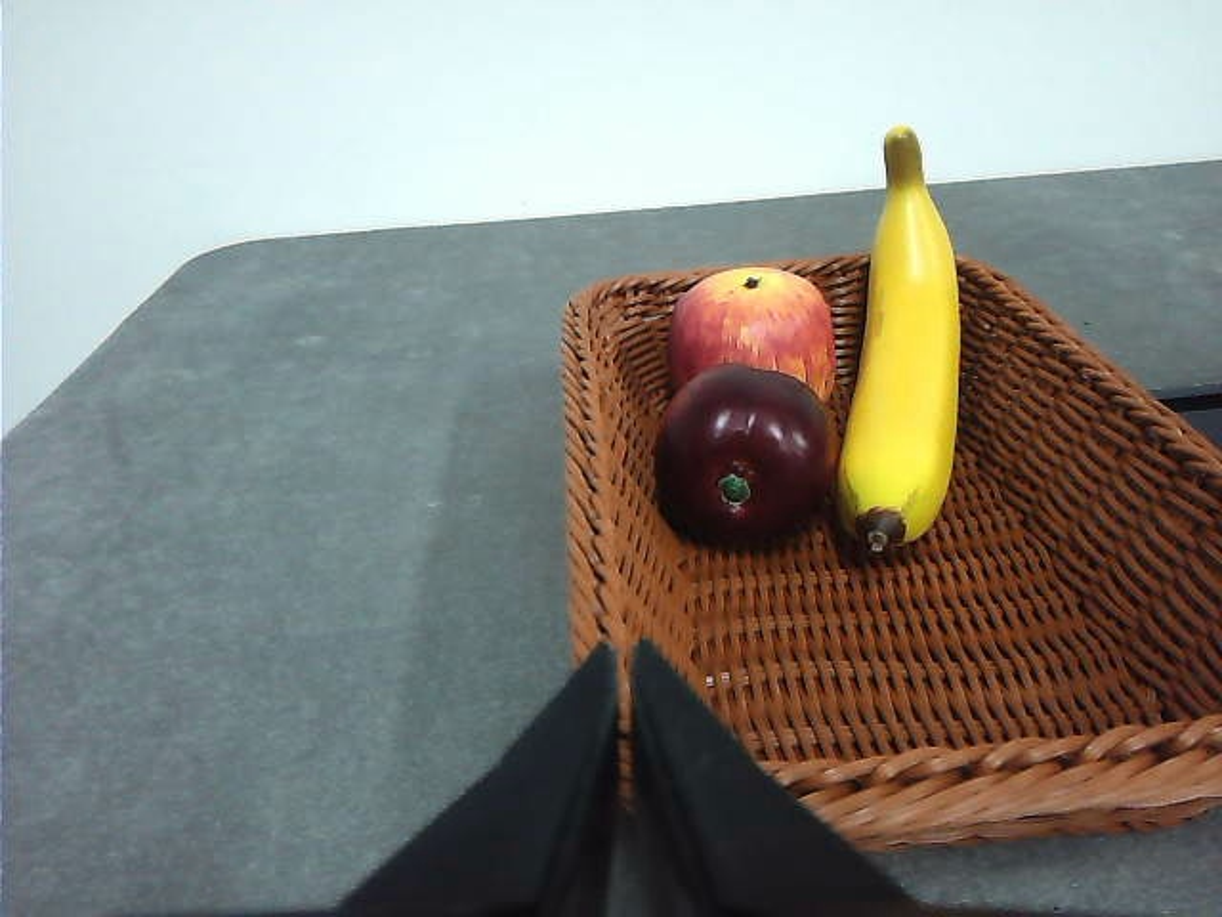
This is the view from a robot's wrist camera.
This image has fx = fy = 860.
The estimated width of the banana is 4 centimetres.
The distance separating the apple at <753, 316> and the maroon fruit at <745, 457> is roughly 7 centimetres.
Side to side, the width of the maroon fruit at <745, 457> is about 6 centimetres.
